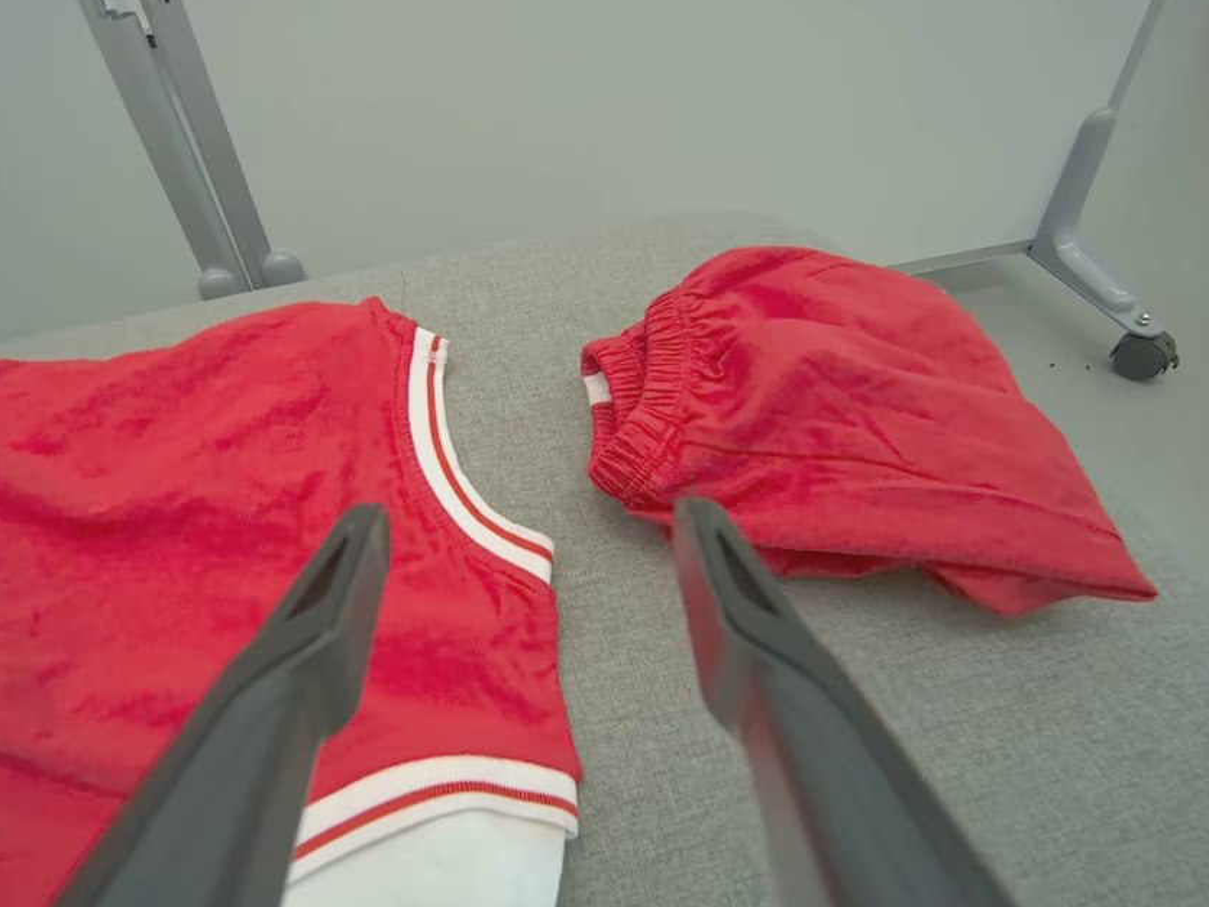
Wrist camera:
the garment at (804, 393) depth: 23.3 cm.
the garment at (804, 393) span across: 18.1 cm.
